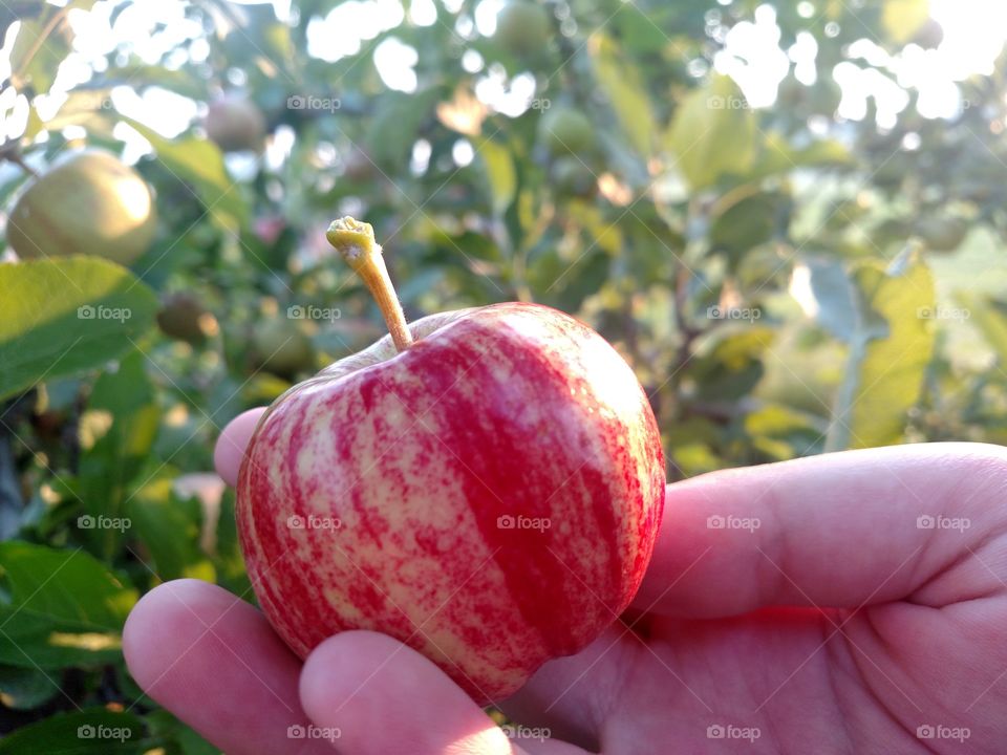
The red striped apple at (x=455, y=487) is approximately 6 cm in width.
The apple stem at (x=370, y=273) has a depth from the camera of 17 cm.
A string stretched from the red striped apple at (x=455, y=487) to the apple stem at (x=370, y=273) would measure 3 cm.
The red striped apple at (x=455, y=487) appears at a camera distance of 15 cm.
